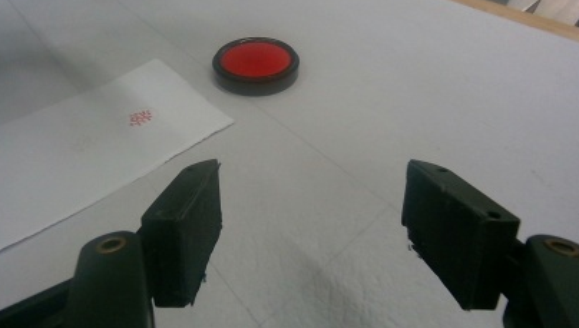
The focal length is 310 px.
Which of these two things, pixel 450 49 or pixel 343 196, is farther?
pixel 450 49

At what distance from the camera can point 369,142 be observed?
0.668 feet

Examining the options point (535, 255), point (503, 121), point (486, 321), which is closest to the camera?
point (535, 255)

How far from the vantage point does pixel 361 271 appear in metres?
0.146

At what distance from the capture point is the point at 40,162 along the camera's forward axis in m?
0.186

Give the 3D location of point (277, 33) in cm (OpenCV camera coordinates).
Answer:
(-1.2, -12.7, 30.3)

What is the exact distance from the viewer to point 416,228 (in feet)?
0.295

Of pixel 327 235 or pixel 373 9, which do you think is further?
pixel 373 9

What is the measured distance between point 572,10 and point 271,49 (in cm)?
195.4

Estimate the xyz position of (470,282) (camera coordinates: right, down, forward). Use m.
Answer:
(0.040, 0.026, 0.069)

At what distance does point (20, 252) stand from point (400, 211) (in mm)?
192

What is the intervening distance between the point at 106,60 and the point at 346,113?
208mm

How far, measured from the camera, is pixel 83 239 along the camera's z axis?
0.153m

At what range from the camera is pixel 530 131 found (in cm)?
21.5

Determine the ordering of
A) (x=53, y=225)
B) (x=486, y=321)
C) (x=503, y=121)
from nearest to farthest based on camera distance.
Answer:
(x=486, y=321) < (x=53, y=225) < (x=503, y=121)

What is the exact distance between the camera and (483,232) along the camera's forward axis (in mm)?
65

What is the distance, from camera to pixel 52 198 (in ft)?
0.554

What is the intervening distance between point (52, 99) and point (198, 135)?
0.399 ft

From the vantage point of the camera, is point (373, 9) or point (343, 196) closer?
point (343, 196)

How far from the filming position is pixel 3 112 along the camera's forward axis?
21.6 centimetres

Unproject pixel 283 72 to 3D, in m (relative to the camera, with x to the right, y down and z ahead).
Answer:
(-0.005, -0.069, 0.234)

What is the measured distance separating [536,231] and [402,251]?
7.4 centimetres

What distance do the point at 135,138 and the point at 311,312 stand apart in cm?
15.3
